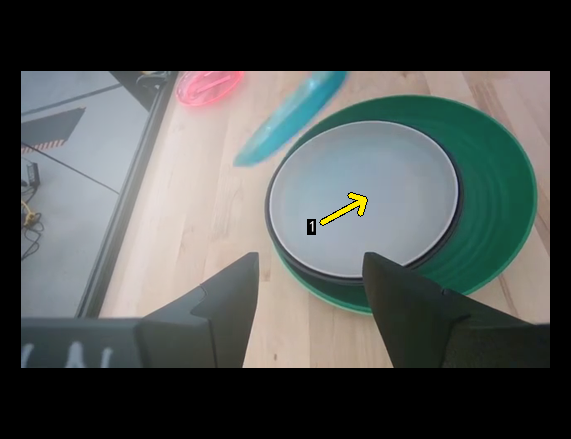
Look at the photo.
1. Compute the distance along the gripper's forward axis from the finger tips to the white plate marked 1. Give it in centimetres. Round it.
19 cm
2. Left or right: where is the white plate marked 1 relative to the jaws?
right
